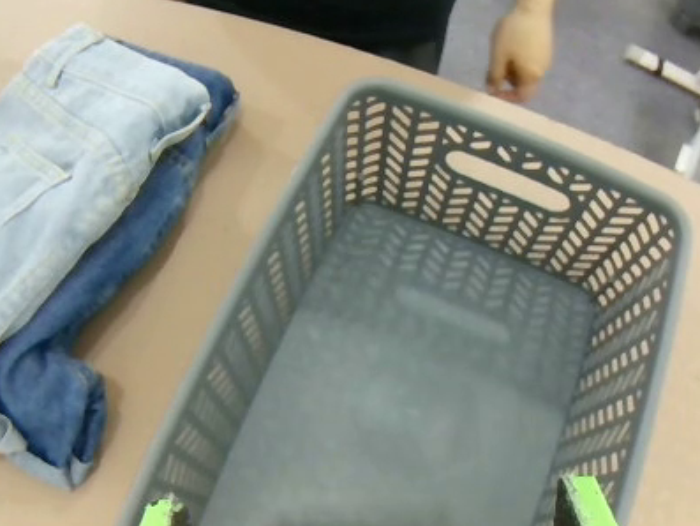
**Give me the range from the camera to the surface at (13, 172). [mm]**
415 millimetres

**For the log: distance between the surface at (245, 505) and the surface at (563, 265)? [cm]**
27.3 centimetres

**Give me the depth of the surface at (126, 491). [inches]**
15.1 inches

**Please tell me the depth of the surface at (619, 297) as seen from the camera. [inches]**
16.0 inches

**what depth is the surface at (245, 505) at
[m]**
0.381 metres

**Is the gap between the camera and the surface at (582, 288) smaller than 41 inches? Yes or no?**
yes

